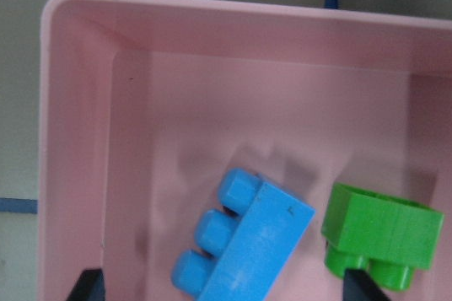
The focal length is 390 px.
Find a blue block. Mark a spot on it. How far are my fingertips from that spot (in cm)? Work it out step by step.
Where the fingertips would meet: at (226, 273), depth ~ 16.0 cm
Blue block: at (249, 245), depth ~ 24.8 cm
Forward = object depth - fingertip depth = 24.8 - 16.0 = 8.8 cm
Right of the fingertips ~ 2.1 cm
Down from the fingertips ~ 1.4 cm
Distance = sqrt(forward**2 + right**2 + down**2) = sqrt(8.8**2 + 2.1**2 + 1.4**2) = 9.2 cm
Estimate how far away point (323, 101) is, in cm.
27.2
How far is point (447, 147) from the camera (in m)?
0.276
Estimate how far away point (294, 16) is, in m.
0.167
